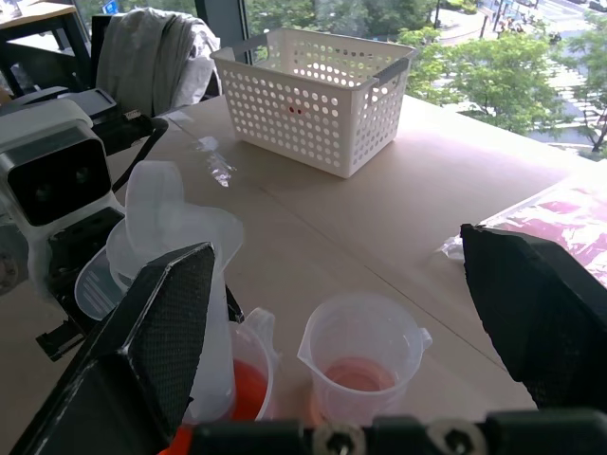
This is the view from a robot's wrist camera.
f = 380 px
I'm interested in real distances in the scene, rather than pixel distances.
Straight-line distance, the spot at <37, 275> to the spot at <313, 190>: 0.37 metres.
The spot at <568, 290> appears at a camera distance of 0.06 metres.
By my estimate, the spot at <505, 335> is 0.08 metres from the camera.
Of the two, the spot at <37, 275> and the spot at <257, 118>, the one nearest the camera is the spot at <37, 275>.
Of the spot at <313, 190> and the spot at <350, 290>, the more remote from the camera is the spot at <313, 190>.
The estimated depth of the spot at <289, 139> from the camera is 0.55 metres.
Between the spot at <568, 290> and the spot at <505, 335>, the distance is 0.02 metres.
The vector from the spot at <289, 139> to the spot at <350, 290> has a length of 0.27 metres.
